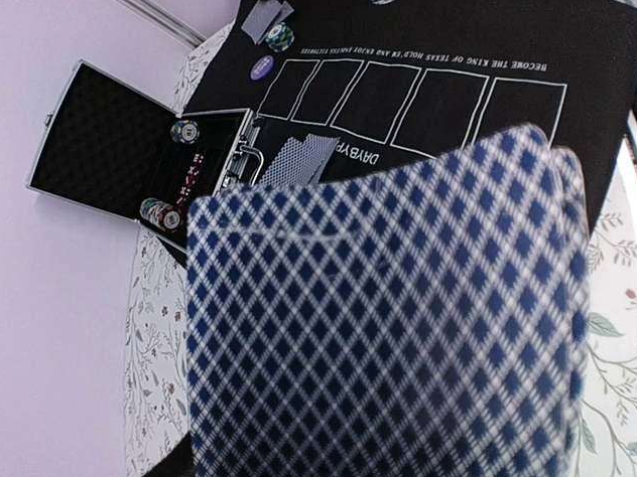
Operator: distance from camera to pixel (x=88, y=468) in inches? A rough figure will do.
Robot: ~16 inches
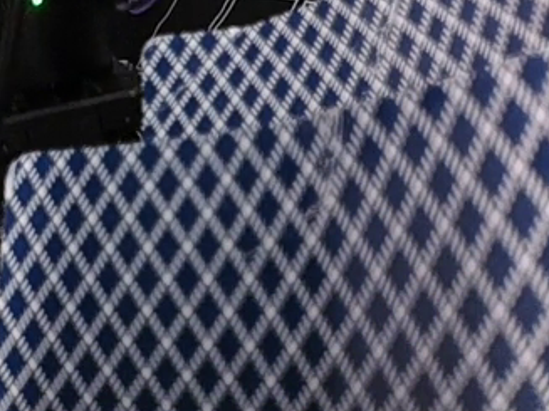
Operator: distance from camera to pixel (x=229, y=326) in inches? A rough figure will do.
Robot: ~2 inches
